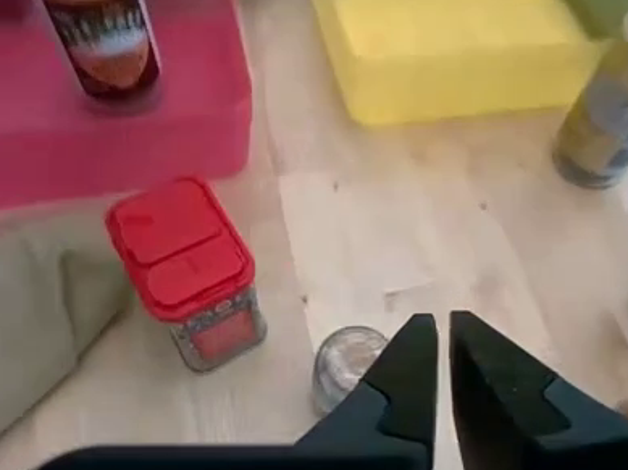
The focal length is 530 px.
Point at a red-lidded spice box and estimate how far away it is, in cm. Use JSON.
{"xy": [184, 255], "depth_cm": 22.3}
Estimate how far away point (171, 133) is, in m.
0.29
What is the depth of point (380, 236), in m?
0.34
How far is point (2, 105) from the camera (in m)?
0.35
